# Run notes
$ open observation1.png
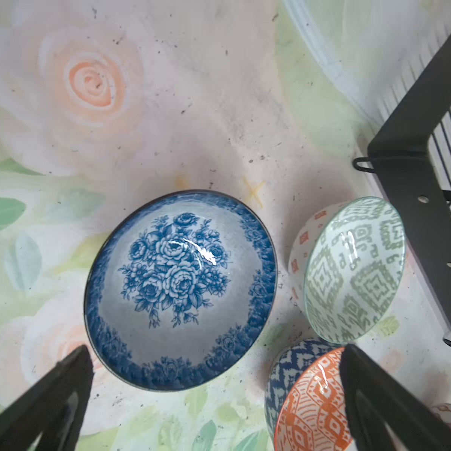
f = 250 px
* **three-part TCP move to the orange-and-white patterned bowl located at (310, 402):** Right 10.2 centimetres; down 20.0 centimetres; forward 9.7 centimetres
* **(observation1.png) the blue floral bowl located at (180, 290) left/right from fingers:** Left 2.7 centimetres
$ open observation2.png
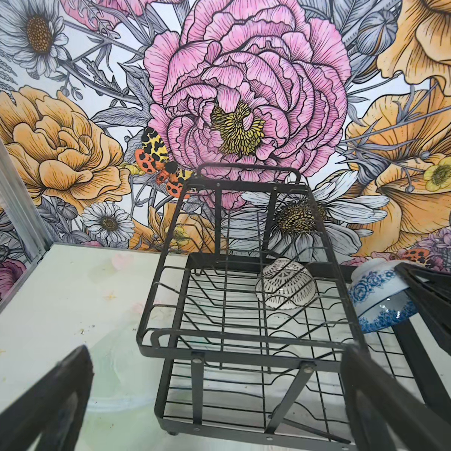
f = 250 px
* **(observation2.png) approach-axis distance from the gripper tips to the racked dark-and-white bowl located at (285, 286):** 28.7 centimetres
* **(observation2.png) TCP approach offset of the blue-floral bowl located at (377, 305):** 15.8 centimetres
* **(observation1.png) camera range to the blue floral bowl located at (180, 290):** 20.0 centimetres
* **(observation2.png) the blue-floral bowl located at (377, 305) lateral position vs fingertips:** Right 19.1 centimetres
